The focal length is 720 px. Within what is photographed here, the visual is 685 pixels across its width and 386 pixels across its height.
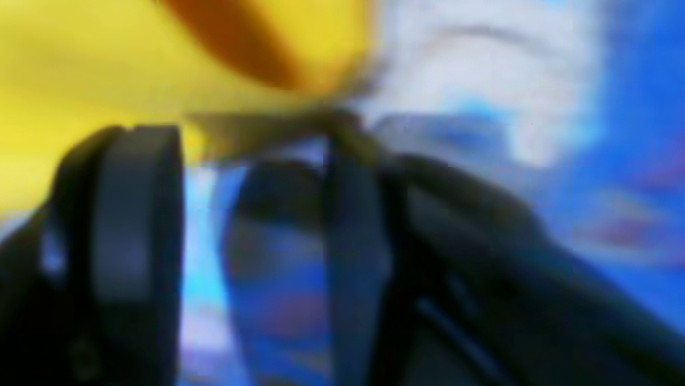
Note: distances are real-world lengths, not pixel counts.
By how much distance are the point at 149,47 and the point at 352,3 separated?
0.036 m

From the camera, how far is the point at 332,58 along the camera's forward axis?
12.4 cm

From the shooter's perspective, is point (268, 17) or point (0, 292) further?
point (268, 17)

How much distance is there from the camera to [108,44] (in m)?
0.125

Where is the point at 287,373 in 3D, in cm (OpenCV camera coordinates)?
(-1.1, 3.4, 13.2)

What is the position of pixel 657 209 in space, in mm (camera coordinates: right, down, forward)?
(49, 3, 122)

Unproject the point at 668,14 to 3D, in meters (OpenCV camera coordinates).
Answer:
(0.051, -0.028, 0.124)

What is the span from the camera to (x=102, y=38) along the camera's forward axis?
0.125 metres

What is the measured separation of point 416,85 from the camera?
0.131 meters

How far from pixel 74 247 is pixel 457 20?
0.265 ft

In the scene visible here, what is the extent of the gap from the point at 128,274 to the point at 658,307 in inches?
3.33

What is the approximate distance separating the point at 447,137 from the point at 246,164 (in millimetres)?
36

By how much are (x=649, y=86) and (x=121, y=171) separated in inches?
3.40

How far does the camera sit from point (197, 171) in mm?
134

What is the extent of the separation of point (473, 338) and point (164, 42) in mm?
79

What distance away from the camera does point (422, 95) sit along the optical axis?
0.131 metres

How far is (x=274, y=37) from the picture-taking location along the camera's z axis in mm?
121

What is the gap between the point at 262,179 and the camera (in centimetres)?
13.3

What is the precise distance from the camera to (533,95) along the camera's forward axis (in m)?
0.127
